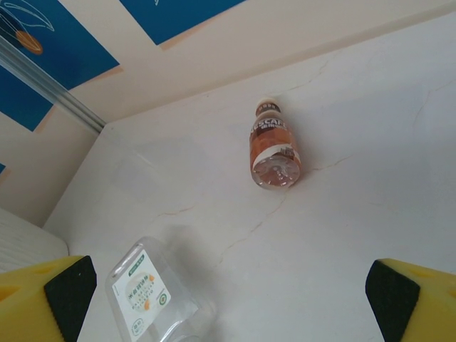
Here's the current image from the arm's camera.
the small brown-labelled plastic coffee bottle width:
54 mm
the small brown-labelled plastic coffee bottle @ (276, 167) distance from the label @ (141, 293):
208 mm
